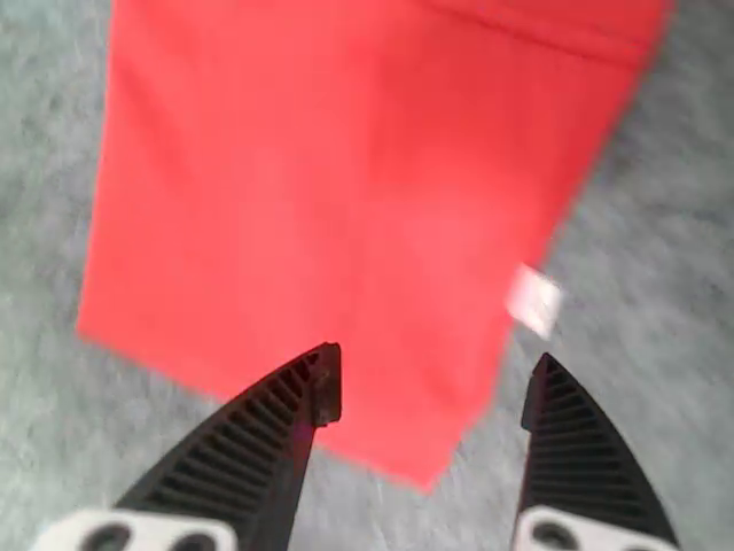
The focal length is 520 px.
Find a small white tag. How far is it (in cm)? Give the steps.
Location: (533, 301)
Edges: (509, 291), (558, 312)
Span in the image = sqrt((558 - 509)^2 + (312 - 291)^2) = 53 px
Real span ≈ 1.9 cm
Depth = focal length * real span / span in the image = 520 * 1.9 / 53 = 18.6 cm
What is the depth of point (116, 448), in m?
0.232
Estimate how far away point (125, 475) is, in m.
0.235
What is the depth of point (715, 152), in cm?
16.6
